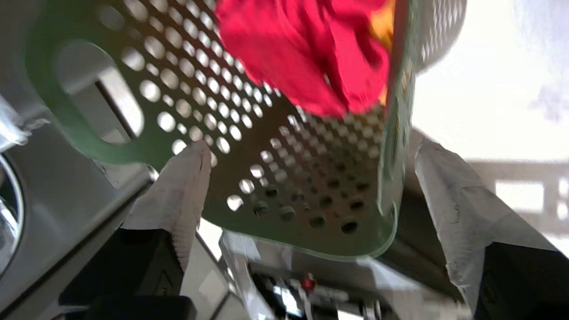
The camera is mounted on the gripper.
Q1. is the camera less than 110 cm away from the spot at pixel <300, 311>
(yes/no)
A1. Yes

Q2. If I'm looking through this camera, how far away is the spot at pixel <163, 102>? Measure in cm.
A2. Approximately 35.1 cm.

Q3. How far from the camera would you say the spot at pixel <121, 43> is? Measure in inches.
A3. Somewhere near 11.9 in.

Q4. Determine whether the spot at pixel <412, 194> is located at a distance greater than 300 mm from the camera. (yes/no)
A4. Yes

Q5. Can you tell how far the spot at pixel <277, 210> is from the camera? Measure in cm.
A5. Somewhere near 38.2 cm.

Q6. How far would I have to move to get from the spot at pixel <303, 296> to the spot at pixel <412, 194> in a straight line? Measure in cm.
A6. Close to 29.2 cm.

